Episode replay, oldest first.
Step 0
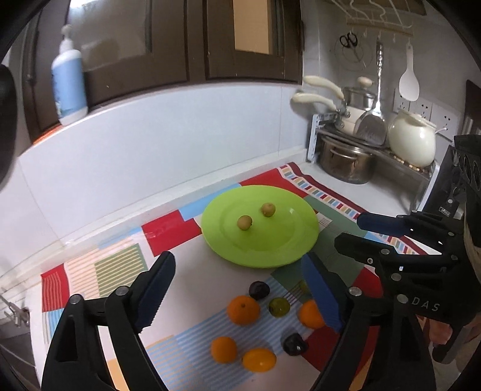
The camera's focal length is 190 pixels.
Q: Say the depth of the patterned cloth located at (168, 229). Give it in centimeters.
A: Close to 33.8 cm.
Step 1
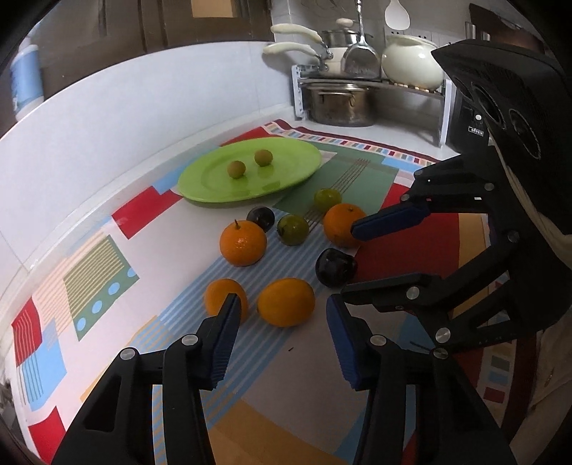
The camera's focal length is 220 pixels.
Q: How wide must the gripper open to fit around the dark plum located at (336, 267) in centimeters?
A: I'd say 3.0 cm.
